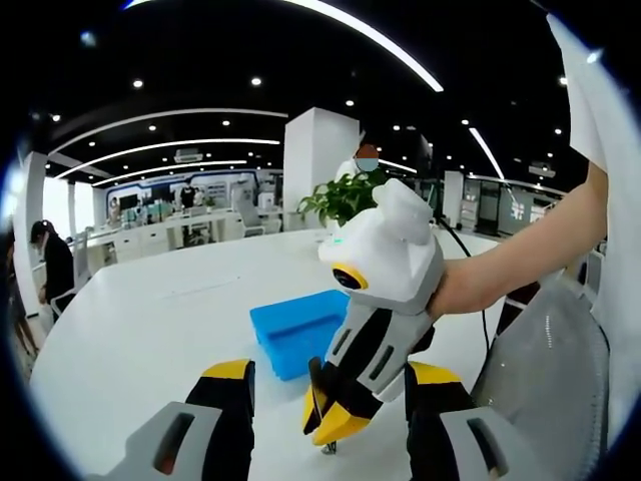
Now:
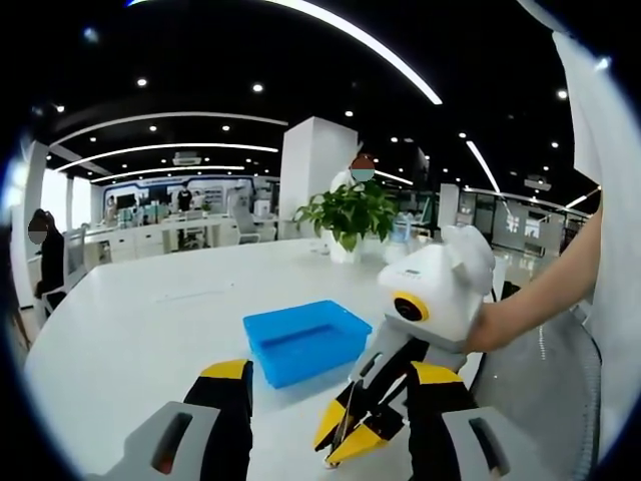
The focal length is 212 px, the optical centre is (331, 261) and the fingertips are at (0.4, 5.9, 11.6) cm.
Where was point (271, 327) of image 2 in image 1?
[278, 318]
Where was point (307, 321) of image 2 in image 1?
[315, 311]
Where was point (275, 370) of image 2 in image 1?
[283, 362]
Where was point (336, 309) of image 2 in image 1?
[343, 298]
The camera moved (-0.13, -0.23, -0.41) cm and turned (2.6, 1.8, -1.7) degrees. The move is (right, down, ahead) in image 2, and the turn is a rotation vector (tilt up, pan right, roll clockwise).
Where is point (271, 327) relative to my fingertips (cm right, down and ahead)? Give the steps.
Match in image 1: (278, 318)
Lens distortion: small
Without the rotation = (278, 318) rotated by (-2.6, -1.8, 1.7) degrees = (268, 327)
Parallax in x = 268 - 271 = -3 px, too small to triangulate
Estimated depth ≈ 32.9 cm
Right of the camera ≈ -9.9 cm
Down from the camera ≈ 10.9 cm
From the fingertips = (right, down, depth) - fingertips = (-9.9, 10.9, 32.9) - (0.4, 5.9, 11.6) = (-10.3, 5.0, 21.3) cm
Between the fingers? no
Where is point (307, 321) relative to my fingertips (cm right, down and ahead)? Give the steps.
Match in image 1: (315, 311)
Lens distortion: small
Without the rotation = (315, 311) rotated by (-2.6, -1.8, 1.7) degrees = (306, 321)
Parallax in x = 306 - 307 = -1 px, too small to triangulate
Estimated depth ≈ 36.8 cm
Right of the camera ≈ -4.3 cm
Down from the camera ≈ 10.8 cm
From the fingertips = (right, down, depth) - fingertips = (-4.3, 10.8, 36.8) - (0.4, 5.9, 11.6) = (-4.7, 4.9, 25.2) cm
Between the fingers? no
